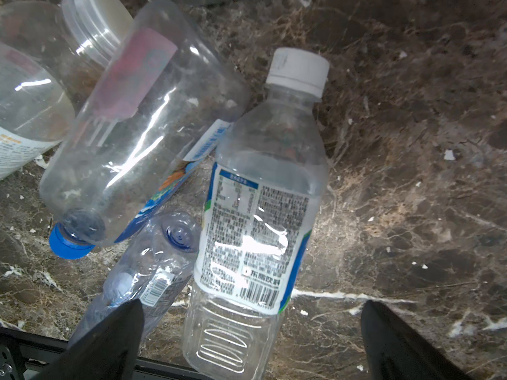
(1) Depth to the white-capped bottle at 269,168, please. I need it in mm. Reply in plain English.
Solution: From where the picture was taken, the white-capped bottle at 269,168 is about 107 mm away.
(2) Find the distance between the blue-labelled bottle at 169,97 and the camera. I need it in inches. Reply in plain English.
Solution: The distance between the lens and the blue-labelled bottle at 169,97 is 4.3 in.
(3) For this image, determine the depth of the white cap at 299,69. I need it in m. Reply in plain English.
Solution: In camera coordinates, the white cap at 299,69 has a depth of 0.109 m.
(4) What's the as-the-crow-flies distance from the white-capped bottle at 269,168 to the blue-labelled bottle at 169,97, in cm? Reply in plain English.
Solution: A string stretched from the white-capped bottle at 269,168 to the blue-labelled bottle at 169,97 would measure 5.8 cm.
